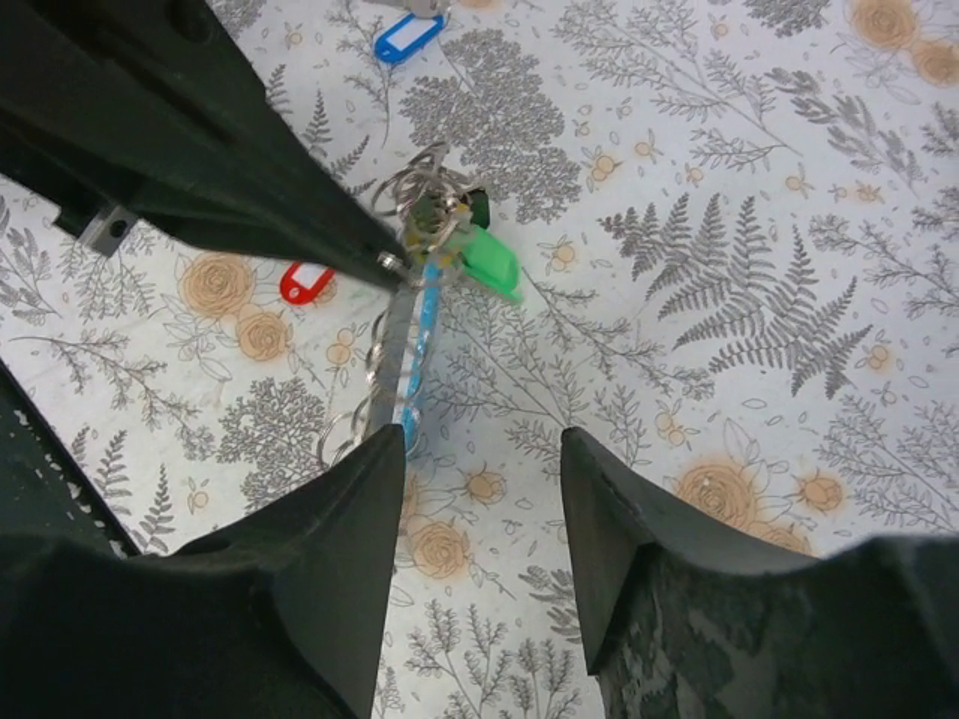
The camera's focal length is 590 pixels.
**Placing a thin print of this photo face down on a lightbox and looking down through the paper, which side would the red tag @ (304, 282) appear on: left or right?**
right

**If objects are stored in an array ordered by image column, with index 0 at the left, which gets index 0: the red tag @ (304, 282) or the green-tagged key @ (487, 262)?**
the red tag

